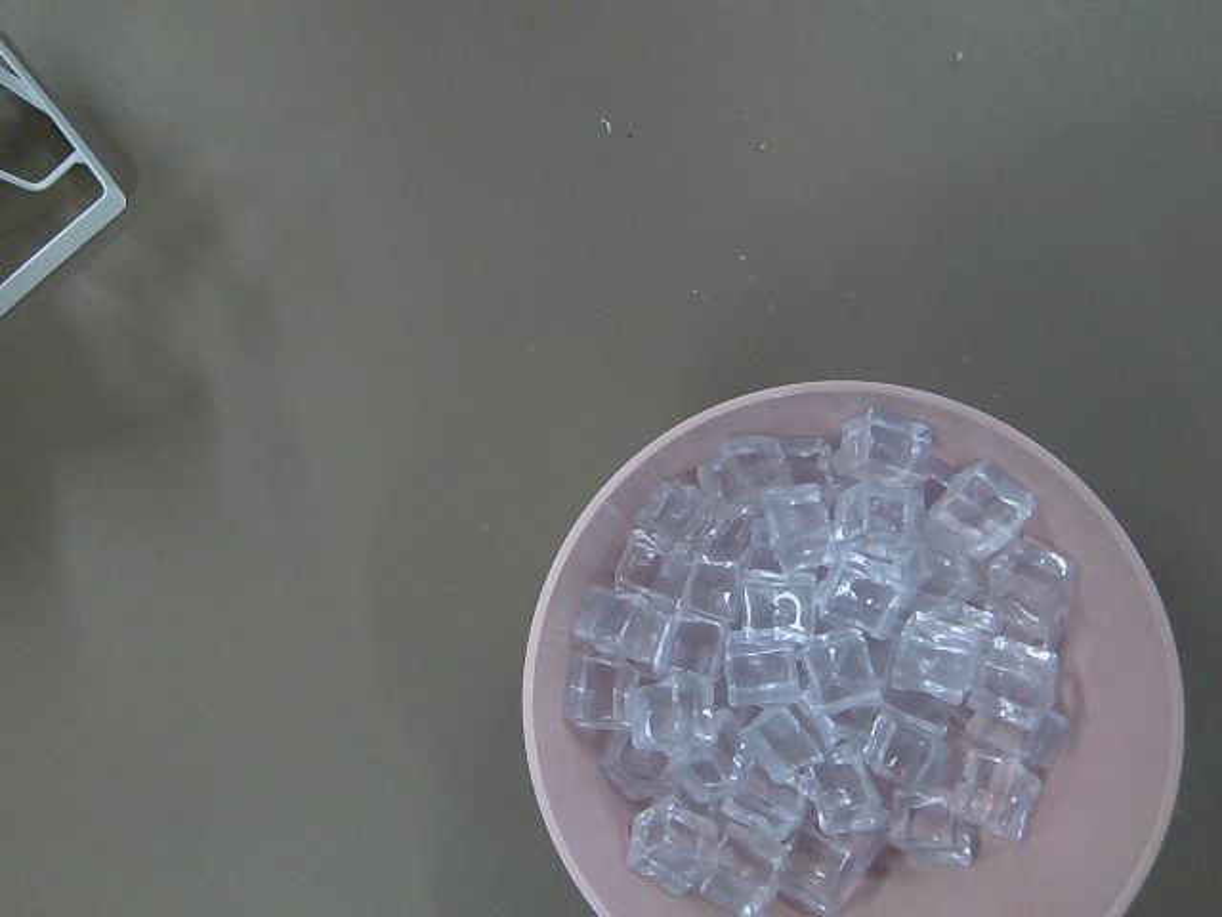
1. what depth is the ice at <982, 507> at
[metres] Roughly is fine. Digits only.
0.29
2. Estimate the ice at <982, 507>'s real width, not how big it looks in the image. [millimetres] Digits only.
28
